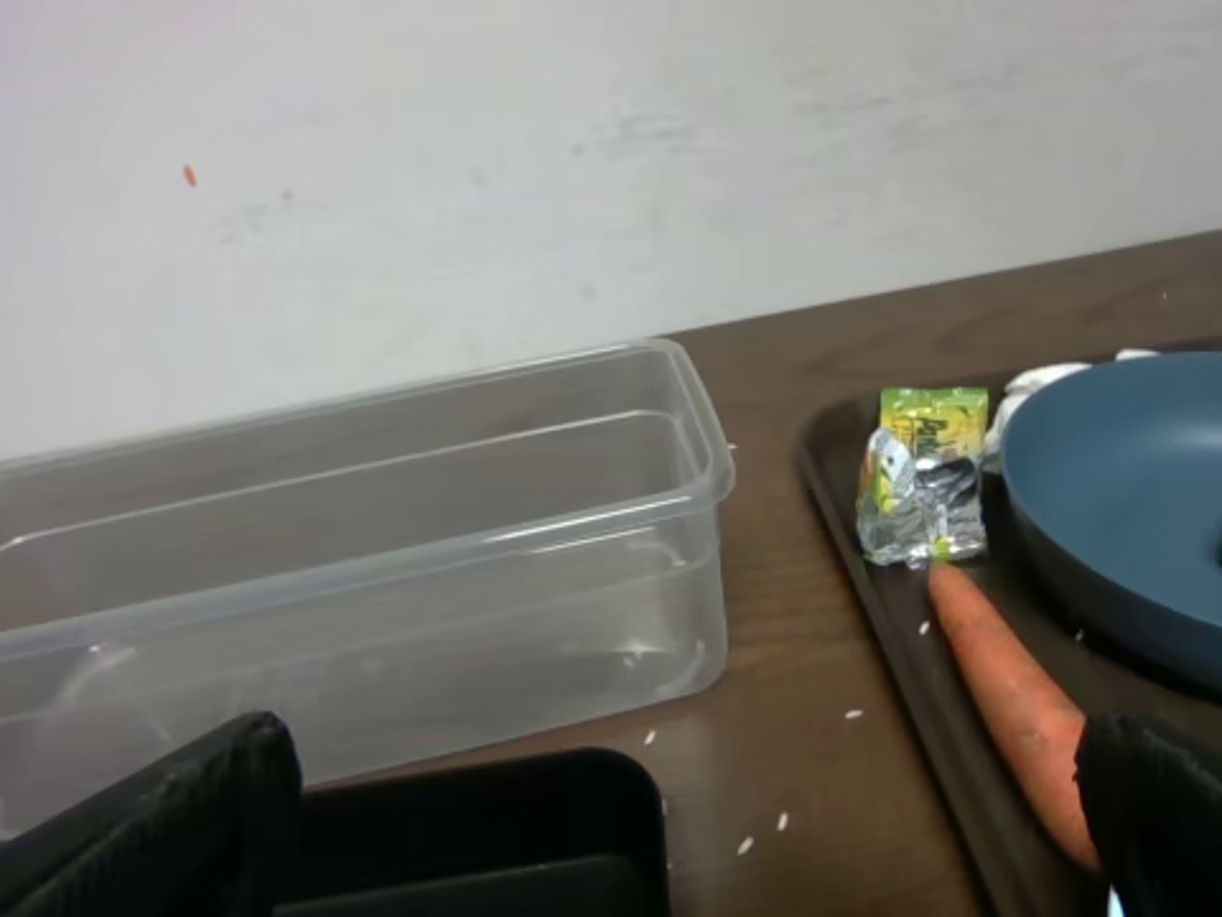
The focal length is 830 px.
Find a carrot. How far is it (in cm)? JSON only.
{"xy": [1027, 709], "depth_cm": 26.3}
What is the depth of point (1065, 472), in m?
0.374
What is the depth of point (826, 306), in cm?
62.8
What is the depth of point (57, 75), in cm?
48.6
